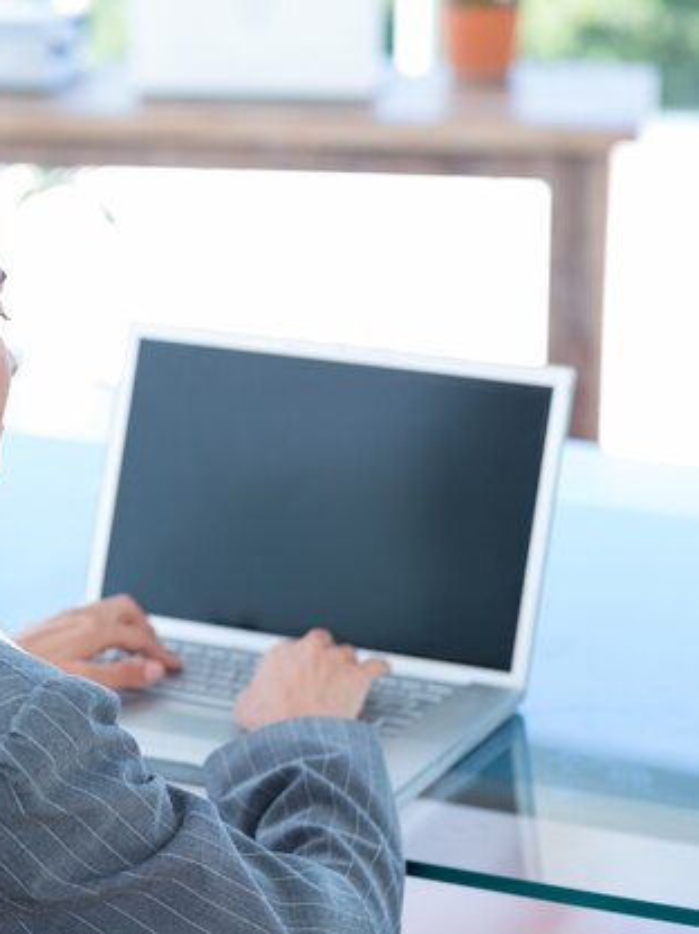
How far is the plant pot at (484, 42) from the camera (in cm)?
464.0
